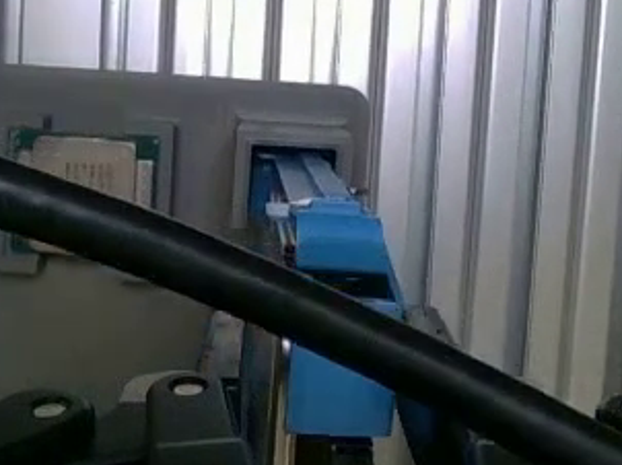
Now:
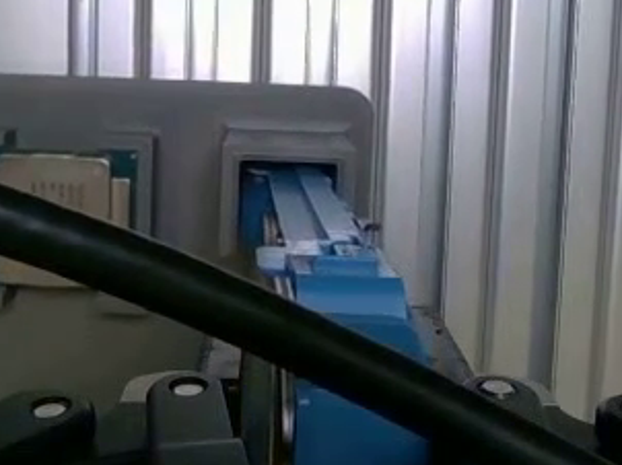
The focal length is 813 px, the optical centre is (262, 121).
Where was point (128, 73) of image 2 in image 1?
[153, 68]
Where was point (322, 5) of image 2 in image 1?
[326, 13]
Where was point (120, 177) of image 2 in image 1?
[144, 160]
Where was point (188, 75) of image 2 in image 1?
[206, 71]
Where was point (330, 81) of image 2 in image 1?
[332, 80]
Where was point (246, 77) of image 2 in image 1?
[257, 75]
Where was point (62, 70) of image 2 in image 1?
[94, 65]
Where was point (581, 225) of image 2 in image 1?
[554, 216]
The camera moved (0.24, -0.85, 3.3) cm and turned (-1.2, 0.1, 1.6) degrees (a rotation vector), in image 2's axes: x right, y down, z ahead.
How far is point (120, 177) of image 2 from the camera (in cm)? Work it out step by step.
Same point in image 1: (144, 160)
Lens distortion: small
Without the rotation = (144, 160) rotated by (1.2, -0.1, -1.6) degrees = (144, 146)
Disparity in y = 146 - 177 = -31 px
Pixels from centre = 146 - 121 = 25 px
Depth = (focal length · move down - pixels from centre · move ahead) / disparity = (813 · (-0.85) - 25 · 3.3) / (-31) = (-691.05 - 82.5) / (-31) = -773.55 / (-31) = 25.0 cm
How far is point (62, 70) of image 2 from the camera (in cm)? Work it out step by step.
Same point in image 1: (94, 65)
Lens distortion: small
Without the rotation = (94, 65) rotated by (1.2, -0.1, -1.6) degrees = (91, 53)
Disparity in x = 91 - 62 = 29 px
Pixels from centre = 91 - 262 = -171 px
Depth = (focal length · move right - pixels from centre · move ahead) / disparity = (813 · 0.24 - (-171) · 3.3) / 29 = (195.12 - (-564.3)) / 29 = 759.42 / 29 = 26.2 cm
